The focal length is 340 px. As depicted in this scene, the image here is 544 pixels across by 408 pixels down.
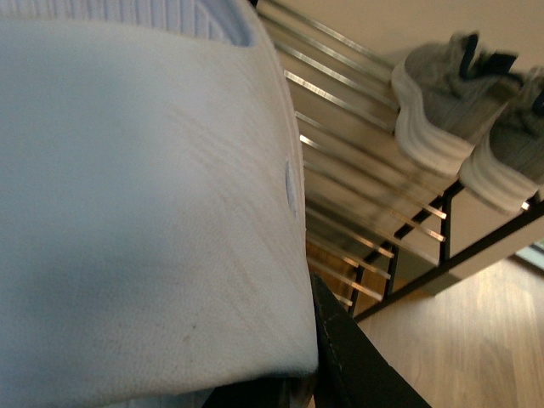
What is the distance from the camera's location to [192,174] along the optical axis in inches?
2.58

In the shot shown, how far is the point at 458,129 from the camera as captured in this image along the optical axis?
333 millimetres

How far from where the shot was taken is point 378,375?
6.2cm

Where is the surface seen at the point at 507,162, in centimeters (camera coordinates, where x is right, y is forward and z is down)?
(21.0, 29.9, -4.0)

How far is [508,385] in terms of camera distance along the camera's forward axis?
719mm

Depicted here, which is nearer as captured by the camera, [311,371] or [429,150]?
[311,371]

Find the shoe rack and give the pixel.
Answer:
[365, 195]

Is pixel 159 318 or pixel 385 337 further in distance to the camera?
pixel 385 337

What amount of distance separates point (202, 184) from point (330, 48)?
1.417ft

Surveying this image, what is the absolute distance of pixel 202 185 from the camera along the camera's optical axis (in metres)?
0.066

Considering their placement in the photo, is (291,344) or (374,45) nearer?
(291,344)

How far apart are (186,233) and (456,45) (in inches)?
15.22

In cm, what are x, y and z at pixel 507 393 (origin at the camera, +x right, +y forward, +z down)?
(49.3, 70.6, 39.1)

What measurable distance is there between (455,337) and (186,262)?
850mm

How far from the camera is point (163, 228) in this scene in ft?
0.205

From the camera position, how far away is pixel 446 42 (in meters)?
0.365

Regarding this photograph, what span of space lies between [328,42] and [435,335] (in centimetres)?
64.0

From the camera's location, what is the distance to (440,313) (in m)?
0.767
